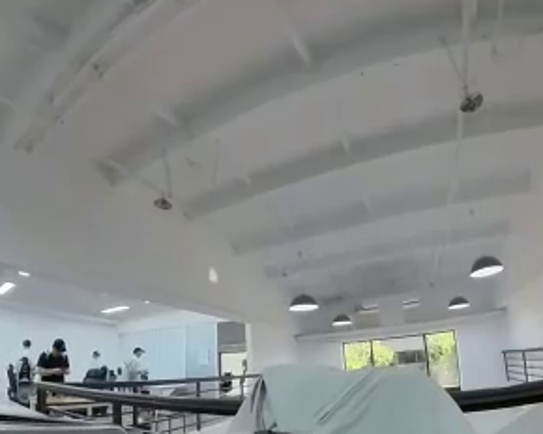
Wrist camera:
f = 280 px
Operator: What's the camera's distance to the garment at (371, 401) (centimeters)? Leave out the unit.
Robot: 28.8
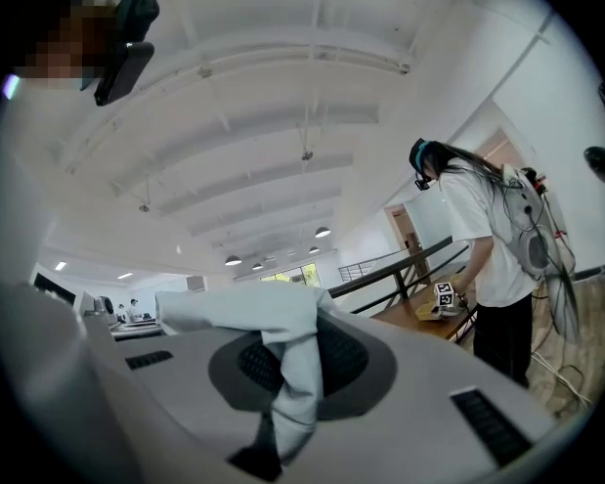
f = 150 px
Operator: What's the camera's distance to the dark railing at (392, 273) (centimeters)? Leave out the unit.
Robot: 116.8
